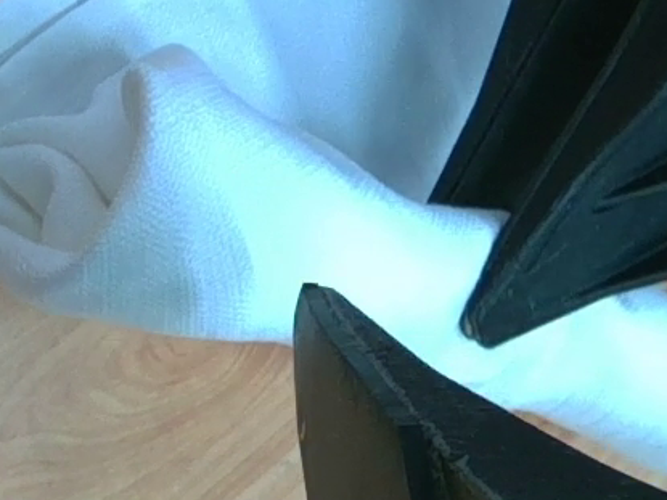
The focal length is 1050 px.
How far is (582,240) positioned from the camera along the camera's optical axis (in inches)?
8.55

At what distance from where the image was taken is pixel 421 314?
20.8 cm

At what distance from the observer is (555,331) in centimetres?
23.2

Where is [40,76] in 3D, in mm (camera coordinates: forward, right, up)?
(194, -56, 34)

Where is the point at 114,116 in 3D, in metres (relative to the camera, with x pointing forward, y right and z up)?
(0.174, -0.038, 0.023)

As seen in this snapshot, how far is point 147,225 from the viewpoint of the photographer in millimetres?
167

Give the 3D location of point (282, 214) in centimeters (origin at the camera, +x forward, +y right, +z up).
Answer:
(17.9, -0.9, 0.6)

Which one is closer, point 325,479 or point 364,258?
point 325,479

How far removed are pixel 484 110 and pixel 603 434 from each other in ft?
0.277

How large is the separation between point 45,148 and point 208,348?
0.231 ft

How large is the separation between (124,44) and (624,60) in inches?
3.77

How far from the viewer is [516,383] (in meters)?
0.234

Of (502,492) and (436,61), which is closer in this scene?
(502,492)

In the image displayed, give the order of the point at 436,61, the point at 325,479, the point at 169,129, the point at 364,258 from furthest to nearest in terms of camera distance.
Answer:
the point at 436,61, the point at 364,258, the point at 169,129, the point at 325,479

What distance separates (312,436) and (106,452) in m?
0.090

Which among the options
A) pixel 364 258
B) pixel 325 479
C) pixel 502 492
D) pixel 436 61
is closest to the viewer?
pixel 502 492

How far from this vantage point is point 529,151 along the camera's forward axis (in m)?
0.230

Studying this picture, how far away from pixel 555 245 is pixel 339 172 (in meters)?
0.049

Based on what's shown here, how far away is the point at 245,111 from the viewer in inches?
7.03

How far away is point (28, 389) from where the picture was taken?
0.653 ft

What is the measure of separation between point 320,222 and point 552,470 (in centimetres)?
9.9

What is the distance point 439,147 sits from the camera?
0.282 metres

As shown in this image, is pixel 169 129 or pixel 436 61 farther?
pixel 436 61
